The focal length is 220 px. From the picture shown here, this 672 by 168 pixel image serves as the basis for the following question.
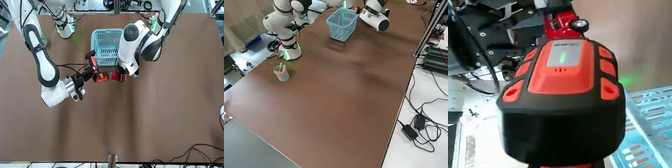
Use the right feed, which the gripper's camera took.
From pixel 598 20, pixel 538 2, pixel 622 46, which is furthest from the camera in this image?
pixel 598 20

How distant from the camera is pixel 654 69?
0.541m

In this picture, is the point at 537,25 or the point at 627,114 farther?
the point at 627,114

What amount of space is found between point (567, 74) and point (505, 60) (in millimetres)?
201

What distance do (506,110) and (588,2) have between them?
924mm

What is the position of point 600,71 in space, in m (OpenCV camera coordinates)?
(0.023, -0.007, 0.121)

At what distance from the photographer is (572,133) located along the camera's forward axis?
96mm

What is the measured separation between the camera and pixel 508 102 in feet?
0.346

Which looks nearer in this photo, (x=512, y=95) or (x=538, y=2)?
(x=512, y=95)

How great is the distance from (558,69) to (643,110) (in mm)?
300

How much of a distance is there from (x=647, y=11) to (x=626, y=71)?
24.5 cm

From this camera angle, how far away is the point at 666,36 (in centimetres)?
46.7

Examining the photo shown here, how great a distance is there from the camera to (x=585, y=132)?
0.096 m

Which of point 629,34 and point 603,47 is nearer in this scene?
point 603,47

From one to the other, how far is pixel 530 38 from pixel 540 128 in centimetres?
20.8

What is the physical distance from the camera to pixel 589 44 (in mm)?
143

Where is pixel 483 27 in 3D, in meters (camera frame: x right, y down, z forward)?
(-0.092, -0.069, 0.276)

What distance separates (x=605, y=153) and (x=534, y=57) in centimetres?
7.1

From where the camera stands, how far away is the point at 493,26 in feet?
0.898

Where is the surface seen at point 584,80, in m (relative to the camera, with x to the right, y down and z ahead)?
(0.013, -0.002, 0.112)

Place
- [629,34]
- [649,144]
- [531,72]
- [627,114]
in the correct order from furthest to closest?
1. [629,34]
2. [627,114]
3. [649,144]
4. [531,72]

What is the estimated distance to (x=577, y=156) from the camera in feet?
0.321

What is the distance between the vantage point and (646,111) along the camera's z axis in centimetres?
37.2
